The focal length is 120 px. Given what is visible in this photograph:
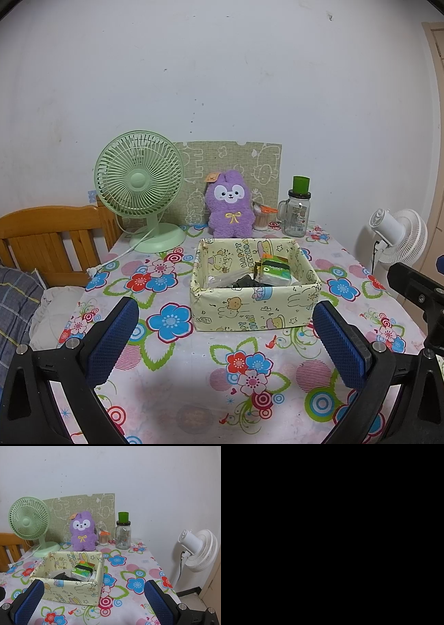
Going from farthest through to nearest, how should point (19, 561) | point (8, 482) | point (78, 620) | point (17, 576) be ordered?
point (8, 482), point (19, 561), point (17, 576), point (78, 620)

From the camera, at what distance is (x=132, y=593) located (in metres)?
0.341

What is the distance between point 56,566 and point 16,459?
75.0 centimetres

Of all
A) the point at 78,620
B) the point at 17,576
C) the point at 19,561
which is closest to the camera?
the point at 78,620

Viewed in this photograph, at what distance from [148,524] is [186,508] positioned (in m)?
0.324

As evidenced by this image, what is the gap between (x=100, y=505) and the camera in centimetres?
67.2

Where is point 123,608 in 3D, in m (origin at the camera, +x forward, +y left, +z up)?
(0.291, -0.041, -0.200)

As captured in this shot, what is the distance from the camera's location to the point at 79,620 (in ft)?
0.809

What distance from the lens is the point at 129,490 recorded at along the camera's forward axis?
25.76 inches

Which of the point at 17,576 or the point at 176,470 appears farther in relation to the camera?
the point at 176,470

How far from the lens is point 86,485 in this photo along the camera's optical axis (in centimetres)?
62.5

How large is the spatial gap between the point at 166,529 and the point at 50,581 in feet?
2.430

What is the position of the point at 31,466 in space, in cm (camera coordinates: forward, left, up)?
(53.0, 45.6, 44.6)

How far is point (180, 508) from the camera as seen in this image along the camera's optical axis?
2.326 feet

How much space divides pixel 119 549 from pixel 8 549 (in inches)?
32.77

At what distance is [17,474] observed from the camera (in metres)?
0.528

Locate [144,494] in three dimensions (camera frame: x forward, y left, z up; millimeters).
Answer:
(668, -206, 244)

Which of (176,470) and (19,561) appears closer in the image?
(19,561)

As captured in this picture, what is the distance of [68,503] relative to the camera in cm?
65.0

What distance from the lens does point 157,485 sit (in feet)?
2.133

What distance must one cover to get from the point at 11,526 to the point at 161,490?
85.4cm

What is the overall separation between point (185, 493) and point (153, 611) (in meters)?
0.755

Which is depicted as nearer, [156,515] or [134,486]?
[134,486]
